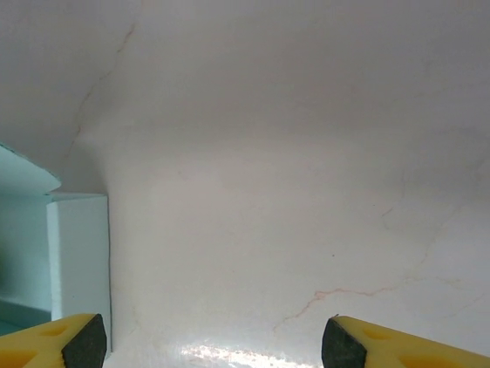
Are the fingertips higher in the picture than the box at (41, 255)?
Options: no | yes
no

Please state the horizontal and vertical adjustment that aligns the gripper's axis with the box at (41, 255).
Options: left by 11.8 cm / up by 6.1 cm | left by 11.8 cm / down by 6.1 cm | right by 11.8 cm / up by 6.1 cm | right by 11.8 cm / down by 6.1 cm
left by 11.8 cm / down by 6.1 cm

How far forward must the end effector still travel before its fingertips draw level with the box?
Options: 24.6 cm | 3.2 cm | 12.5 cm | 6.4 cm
12.5 cm

